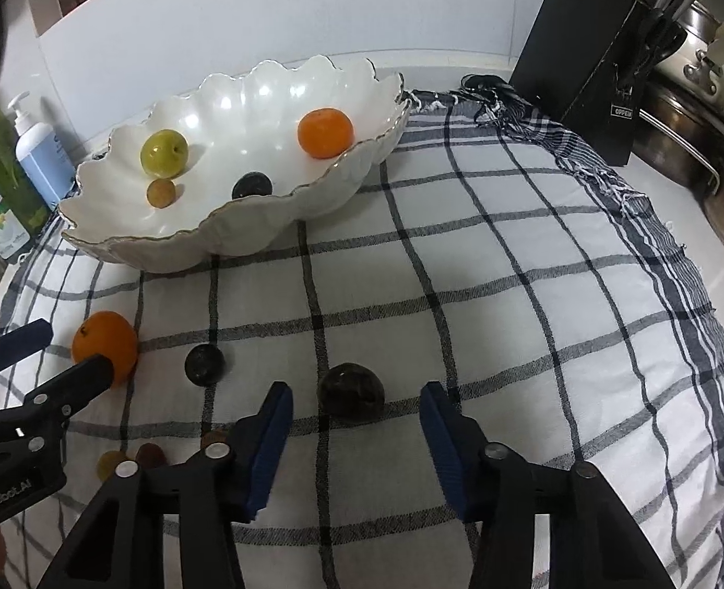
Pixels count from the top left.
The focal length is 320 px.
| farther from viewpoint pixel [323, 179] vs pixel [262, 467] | pixel [323, 179] |
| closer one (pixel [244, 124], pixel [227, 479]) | pixel [227, 479] |
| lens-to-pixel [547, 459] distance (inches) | 5 |
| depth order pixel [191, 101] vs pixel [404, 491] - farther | pixel [191, 101] |
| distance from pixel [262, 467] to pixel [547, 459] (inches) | 5 |
